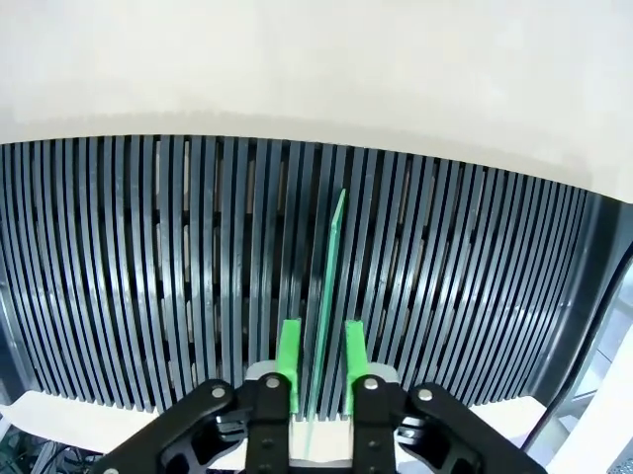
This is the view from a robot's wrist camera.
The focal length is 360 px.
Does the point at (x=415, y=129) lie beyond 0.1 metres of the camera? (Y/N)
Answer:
Y
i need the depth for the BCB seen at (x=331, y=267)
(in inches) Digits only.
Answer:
7.2
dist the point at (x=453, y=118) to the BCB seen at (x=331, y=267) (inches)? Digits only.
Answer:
4.5
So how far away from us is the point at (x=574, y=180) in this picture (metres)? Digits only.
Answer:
0.215
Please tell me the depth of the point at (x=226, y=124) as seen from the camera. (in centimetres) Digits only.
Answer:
17.8
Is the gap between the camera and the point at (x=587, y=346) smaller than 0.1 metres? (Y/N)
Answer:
N
